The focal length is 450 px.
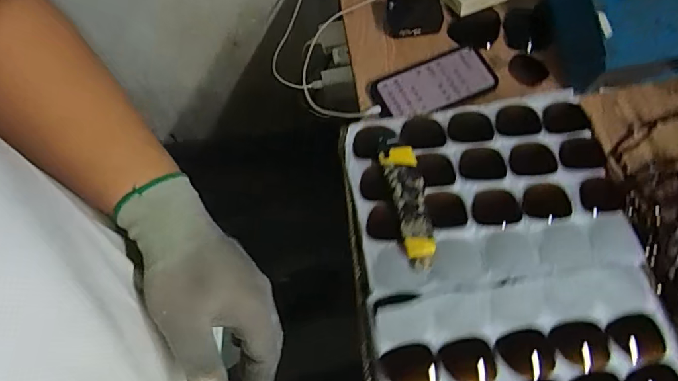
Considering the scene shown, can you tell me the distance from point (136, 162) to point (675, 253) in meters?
0.561

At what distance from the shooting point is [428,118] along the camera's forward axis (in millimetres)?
556

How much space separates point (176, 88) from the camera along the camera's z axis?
1.132 m

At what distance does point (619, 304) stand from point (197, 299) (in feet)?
1.384

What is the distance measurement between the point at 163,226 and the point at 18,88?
12.3 centimetres

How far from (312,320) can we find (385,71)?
76.9cm

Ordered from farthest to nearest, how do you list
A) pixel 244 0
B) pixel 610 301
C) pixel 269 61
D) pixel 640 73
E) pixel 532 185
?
pixel 269 61
pixel 244 0
pixel 640 73
pixel 532 185
pixel 610 301

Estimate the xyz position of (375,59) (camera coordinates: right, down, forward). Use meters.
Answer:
(0.053, -0.188, 0.645)

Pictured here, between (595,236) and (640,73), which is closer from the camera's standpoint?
(595,236)

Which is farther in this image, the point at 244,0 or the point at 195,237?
the point at 244,0

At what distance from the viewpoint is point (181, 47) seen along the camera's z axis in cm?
103.6

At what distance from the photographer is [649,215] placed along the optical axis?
0.527 m

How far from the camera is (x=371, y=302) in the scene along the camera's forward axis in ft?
1.554

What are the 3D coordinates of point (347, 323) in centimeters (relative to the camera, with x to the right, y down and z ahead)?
(2.3, 34.7, 117.6)

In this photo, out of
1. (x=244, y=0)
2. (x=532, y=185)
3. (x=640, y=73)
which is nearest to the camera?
(x=532, y=185)

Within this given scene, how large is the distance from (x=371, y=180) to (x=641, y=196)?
12.95 inches

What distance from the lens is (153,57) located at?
1.053m

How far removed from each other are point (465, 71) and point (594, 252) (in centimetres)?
28.8

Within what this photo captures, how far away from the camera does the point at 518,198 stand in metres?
0.514

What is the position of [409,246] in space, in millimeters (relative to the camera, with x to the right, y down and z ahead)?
(75, 60, 479)

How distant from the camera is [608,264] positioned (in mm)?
481

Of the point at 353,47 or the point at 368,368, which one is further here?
the point at 353,47

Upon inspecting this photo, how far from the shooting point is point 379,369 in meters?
0.458
